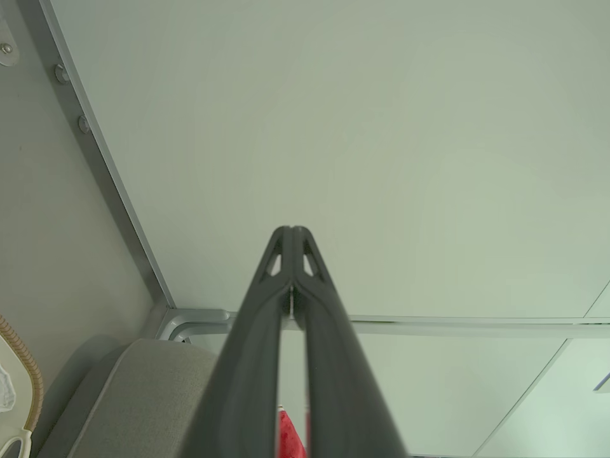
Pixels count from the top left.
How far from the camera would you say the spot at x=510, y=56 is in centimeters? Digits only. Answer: 45.9
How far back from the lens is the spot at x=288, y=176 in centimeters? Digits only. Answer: 62.1
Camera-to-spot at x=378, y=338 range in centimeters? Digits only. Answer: 92.8
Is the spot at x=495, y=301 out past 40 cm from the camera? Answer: Yes
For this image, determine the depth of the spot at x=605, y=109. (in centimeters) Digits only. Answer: 49.3
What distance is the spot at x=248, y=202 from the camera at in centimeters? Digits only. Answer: 66.5
